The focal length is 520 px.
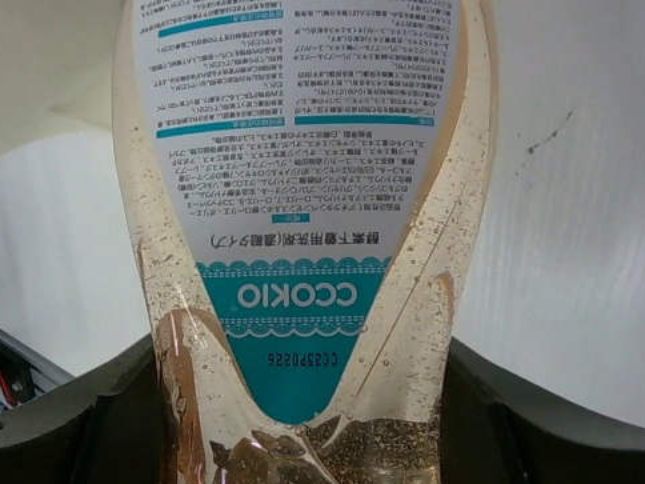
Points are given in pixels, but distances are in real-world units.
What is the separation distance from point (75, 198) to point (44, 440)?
0.48m

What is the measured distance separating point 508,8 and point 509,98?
0.04 meters

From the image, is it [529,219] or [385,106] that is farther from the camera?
[529,219]

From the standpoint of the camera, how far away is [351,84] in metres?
0.10

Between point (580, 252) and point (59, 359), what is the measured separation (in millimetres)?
553

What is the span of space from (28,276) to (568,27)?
566 mm

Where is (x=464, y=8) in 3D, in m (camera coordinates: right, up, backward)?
(0.027, 0.045, -0.103)

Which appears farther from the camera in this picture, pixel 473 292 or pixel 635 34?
pixel 473 292

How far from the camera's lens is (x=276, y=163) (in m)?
0.10

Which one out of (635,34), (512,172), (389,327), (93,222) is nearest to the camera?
(389,327)

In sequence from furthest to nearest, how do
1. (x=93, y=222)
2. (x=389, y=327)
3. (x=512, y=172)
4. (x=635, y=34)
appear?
1. (x=93, y=222)
2. (x=512, y=172)
3. (x=635, y=34)
4. (x=389, y=327)

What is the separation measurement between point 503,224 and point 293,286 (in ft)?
0.58

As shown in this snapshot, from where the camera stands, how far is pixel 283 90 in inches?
3.80

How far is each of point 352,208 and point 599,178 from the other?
0.539ft

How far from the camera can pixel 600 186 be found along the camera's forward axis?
0.719ft

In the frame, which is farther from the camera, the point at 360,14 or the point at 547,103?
the point at 547,103

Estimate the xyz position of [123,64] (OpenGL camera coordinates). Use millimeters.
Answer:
(-39, 35, -103)

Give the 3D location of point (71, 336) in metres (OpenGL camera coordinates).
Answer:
(-0.268, -0.101, -0.542)

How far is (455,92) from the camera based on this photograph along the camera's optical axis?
10.3 centimetres

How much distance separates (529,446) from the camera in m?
0.03

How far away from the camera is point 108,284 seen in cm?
46.8

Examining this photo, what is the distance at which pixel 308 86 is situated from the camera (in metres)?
0.10

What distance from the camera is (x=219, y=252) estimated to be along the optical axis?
96 mm
